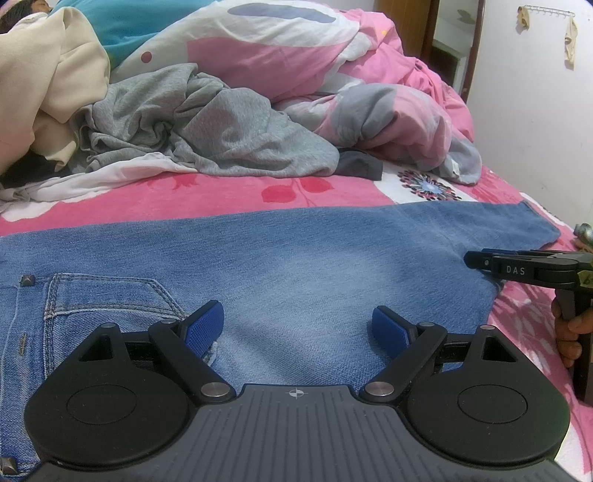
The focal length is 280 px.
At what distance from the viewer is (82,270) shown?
0.437 feet

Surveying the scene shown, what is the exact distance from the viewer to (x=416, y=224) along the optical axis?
29.1 centimetres

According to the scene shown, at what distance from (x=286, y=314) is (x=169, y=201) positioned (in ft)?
0.652

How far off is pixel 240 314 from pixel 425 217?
264 mm

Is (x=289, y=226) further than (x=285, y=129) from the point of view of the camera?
No

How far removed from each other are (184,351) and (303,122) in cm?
47.4

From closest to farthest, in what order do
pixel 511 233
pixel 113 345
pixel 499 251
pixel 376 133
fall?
pixel 113 345, pixel 499 251, pixel 511 233, pixel 376 133

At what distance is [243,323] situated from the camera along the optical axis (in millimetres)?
154

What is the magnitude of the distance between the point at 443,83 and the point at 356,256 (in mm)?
1024

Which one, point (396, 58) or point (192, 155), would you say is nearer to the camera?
point (192, 155)

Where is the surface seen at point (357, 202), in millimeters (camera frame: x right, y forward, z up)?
(77, 353, 54)

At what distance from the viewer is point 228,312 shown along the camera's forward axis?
0.160 meters

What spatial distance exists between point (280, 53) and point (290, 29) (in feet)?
0.199

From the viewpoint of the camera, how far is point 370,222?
272mm

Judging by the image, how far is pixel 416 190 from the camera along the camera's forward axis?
0.439 m

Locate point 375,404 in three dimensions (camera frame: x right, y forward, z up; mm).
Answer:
(19, 58, -39)

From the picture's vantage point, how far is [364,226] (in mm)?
263

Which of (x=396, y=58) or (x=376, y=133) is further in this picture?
(x=396, y=58)

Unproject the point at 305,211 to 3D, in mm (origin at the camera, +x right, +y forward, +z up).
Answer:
(7, 263, 31)

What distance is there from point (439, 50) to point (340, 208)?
2840mm

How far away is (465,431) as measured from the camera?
0.140 feet

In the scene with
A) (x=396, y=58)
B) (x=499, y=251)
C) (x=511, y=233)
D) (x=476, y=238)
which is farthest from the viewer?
(x=396, y=58)

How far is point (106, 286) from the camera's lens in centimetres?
13.2
